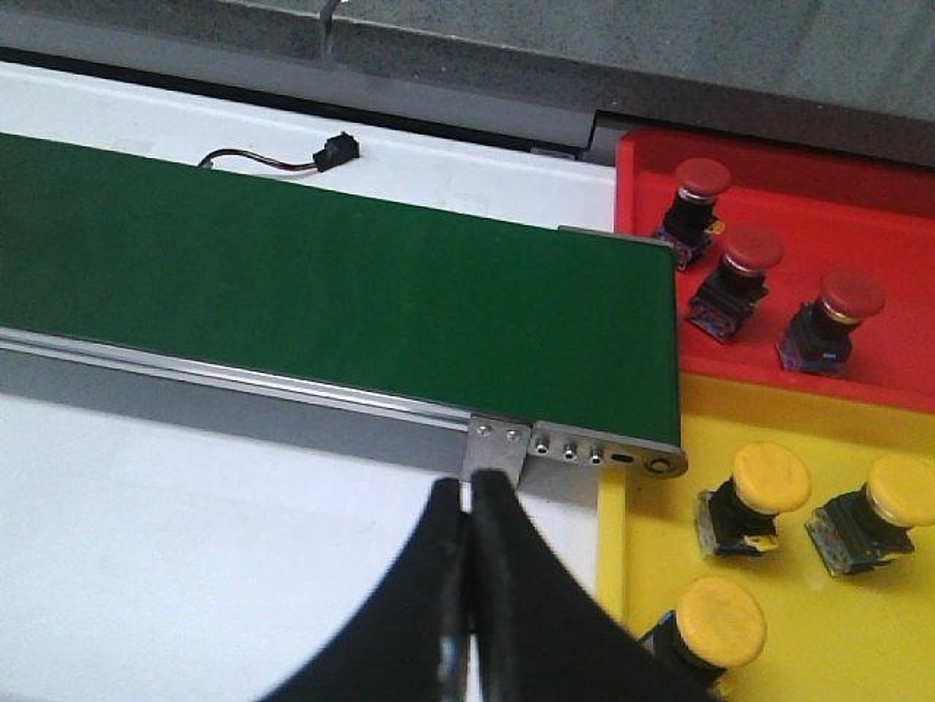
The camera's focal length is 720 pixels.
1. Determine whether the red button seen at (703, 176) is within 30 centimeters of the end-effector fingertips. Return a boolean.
false
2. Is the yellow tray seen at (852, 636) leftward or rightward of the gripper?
right
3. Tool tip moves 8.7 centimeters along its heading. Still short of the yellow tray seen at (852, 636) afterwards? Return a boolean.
true
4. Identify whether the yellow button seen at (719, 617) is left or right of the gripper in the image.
right
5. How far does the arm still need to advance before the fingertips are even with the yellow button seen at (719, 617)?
~5.8 inches
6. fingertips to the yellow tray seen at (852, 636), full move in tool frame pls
right 7.9 inches, down 8.3 inches and forward 8.1 inches
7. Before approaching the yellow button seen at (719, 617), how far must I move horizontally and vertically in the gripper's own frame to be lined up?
right 4.1 inches and down 5.9 inches
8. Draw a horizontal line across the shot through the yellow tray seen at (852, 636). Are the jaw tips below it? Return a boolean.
false
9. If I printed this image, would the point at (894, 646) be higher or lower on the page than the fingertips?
lower
